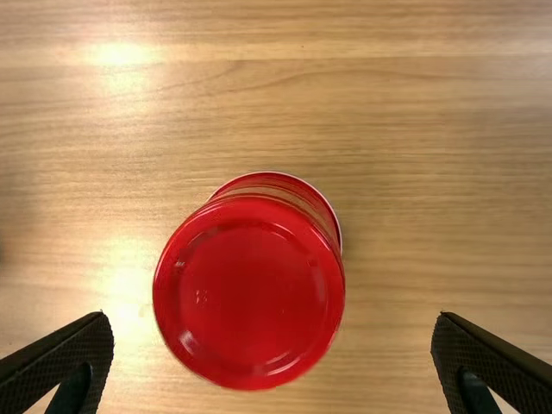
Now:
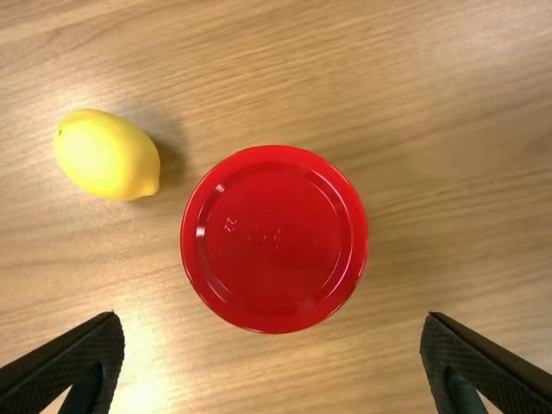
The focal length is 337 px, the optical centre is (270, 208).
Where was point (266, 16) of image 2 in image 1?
[471, 116]
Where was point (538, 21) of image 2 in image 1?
out of view
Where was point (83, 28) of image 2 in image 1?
[268, 68]
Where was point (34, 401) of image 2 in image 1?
on the gripper
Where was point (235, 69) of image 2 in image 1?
[421, 165]
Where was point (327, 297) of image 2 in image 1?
moved
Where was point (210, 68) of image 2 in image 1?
[395, 156]
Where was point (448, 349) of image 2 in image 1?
on the gripper
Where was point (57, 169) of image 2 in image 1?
hidden
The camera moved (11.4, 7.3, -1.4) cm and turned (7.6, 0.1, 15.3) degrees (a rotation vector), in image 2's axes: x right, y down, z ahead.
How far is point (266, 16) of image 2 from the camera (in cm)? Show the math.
Same point in image 1: (471, 116)
Lens distortion: small
Without the rotation = (471, 116) rotated by (-7.6, -0.1, -15.3) degrees = (439, 115)
Parallax in x = 439 − 266 = 173 px
Pixels from centre = 439 − 270 = 169 px
Depth = (focal length × move right − pixels from centre × move ahead) ÷ parallax = (337 × 11.4 − 169 × (-1.4)) ÷ 173 = (3841.8 − (-236.6)) ÷ 173 = 4078.4 ÷ 173 = 23.6 cm
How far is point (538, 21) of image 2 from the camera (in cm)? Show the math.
Same point in image 1: out of view, so can't triangulate
Depth by eye ≈ 22.4 cm
